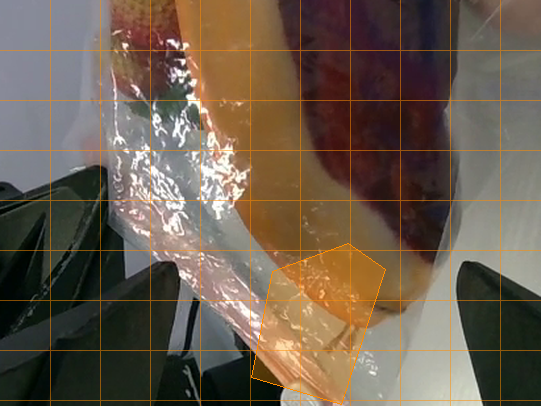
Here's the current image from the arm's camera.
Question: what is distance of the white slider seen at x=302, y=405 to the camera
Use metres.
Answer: 0.170

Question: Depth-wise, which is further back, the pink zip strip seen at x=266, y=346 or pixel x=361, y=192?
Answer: pink zip strip seen at x=266, y=346

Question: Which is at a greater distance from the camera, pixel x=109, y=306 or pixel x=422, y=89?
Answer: pixel x=422, y=89

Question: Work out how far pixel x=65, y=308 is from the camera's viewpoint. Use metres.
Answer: 0.203

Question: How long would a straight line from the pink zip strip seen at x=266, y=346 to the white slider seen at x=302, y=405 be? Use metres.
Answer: 0.023

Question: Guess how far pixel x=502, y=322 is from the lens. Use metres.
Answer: 0.107

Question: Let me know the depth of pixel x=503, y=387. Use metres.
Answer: 0.107

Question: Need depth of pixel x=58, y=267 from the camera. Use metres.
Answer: 0.197

